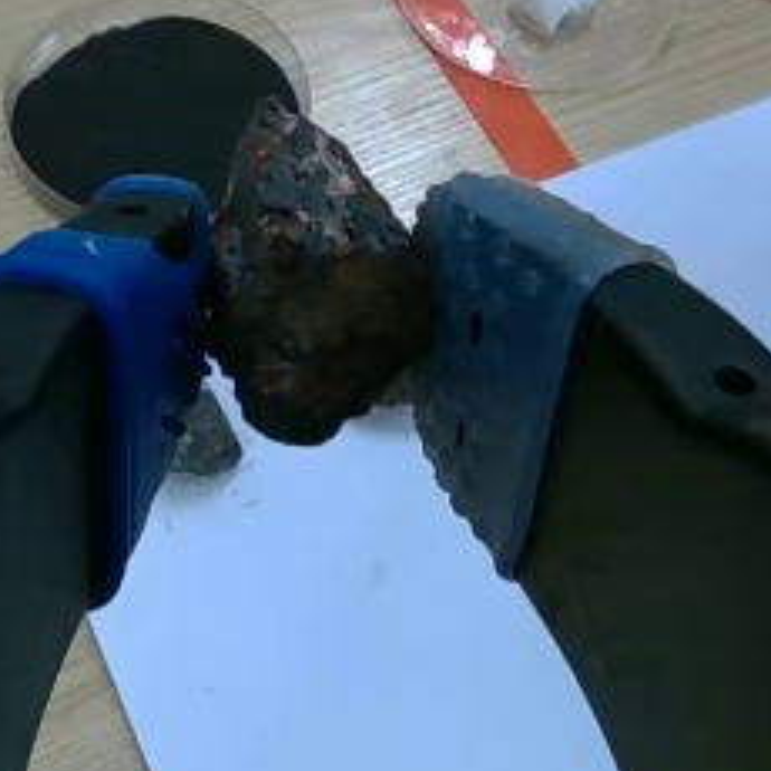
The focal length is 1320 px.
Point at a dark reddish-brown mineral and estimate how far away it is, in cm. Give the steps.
Position in the image: (326, 306)
Edges: (219, 273), (427, 273)
Size in pixels = 427 − 219 = 208 px
Physical size ≈ 2.3 cm
Distance from the camera = focal length × physical size / size in pixels = 1320 × 2.3 / 208 = 14.6 cm
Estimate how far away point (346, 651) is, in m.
0.306
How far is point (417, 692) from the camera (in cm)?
30.2
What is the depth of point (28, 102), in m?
0.390
